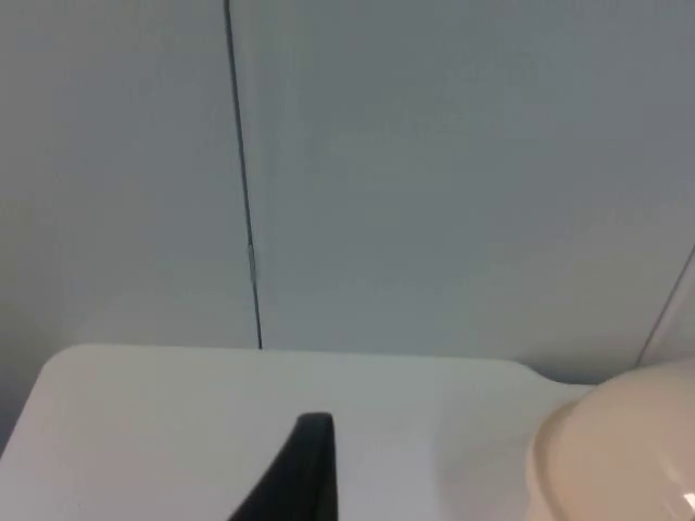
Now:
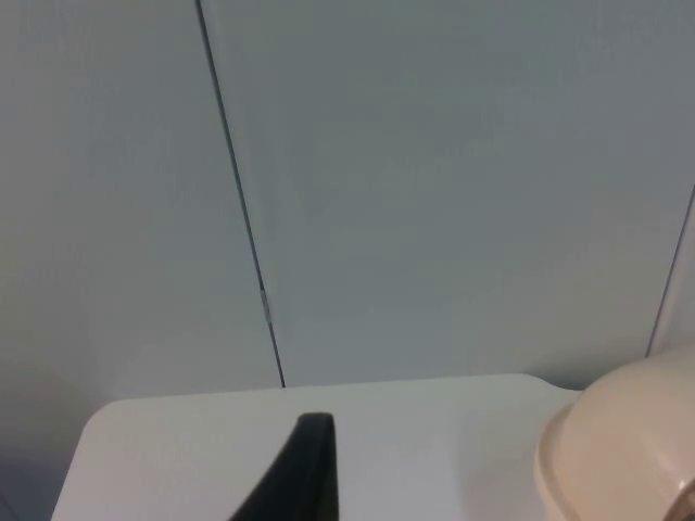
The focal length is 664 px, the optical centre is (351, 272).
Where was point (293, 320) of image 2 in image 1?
[280, 281]
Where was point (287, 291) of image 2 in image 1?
[277, 249]
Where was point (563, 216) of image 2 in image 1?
[583, 201]
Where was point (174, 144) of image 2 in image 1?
[171, 71]
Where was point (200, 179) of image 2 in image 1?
[196, 114]
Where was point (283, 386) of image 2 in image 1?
[261, 348]
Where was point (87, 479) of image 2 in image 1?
[40, 425]
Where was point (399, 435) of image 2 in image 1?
[378, 413]
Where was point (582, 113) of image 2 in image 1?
[624, 91]
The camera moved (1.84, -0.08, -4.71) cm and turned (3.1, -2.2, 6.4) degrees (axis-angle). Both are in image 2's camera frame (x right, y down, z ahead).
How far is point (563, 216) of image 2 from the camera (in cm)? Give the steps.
Match in image 1: (583, 201)
Lens distortion: small
Without the rotation = (583, 201) rotated by (-3.1, 2.2, -6.4) degrees = (603, 209)
Shift in x = 603 - 563 = 40 px
Pixels from centre = 603 - 351 = 252 px
Depth = (focal length · move right - pixels from centre · move ahead) / shift = (664 · 1.84 - 252 · (-4.71)) / 40 = (1221.76 - (-1186.92)) / 40 = 2408.68 / 40 = 60.2 cm
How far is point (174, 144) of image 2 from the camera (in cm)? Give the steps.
Match in image 1: (171, 71)
Lens distortion: small
Without the rotation = (171, 71) rotated by (-3.1, 2.2, -6.4) degrees = (182, 131)
Shift in y = 131 - 144 = -13 px
Pixels from centre = 131 - 272 = -141 px
Depth = (focal length · move down - pixels from centre · move ahead) / shift = (664 · (-0.08) - (-141) · (-4.71)) / (-13) = (-53.12 - 664.11) / (-13) = -717.23 / (-13) = 55.2 cm
